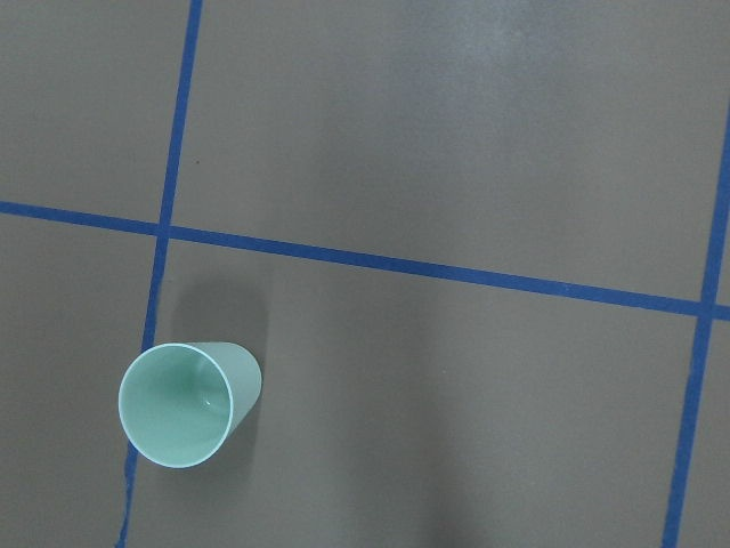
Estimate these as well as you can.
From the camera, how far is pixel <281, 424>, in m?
That's 0.408 m.
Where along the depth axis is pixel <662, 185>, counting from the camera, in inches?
About 14.5 in.
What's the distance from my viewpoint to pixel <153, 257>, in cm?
Maybe 42.2 cm.
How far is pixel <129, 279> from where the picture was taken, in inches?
About 16.7 in.
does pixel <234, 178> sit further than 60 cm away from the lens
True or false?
false
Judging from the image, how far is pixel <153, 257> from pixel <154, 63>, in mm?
Somewhere around 156 mm.
